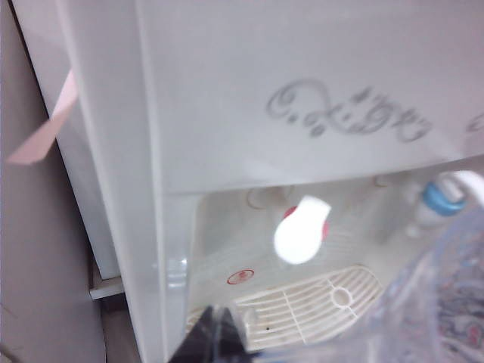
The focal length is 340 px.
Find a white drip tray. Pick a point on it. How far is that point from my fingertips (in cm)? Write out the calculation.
Where the fingertips would meet: at (214, 320), depth ≈ 9.5 cm
White drip tray: at (306, 311), depth ≈ 36.3 cm
Forward = object depth - fingertip depth = 36.3 - 9.5 = 26.8 cm
Right of the fingertips ≈ 7.1 cm
Down from the fingertips ≈ 9.9 cm
Straight-line distance = √(forward² + right² + down²) = √(26.8² + 7.1² + 9.9²) = 29.4 cm
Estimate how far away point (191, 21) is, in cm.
8.8
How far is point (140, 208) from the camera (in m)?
0.136
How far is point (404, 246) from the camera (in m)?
0.349
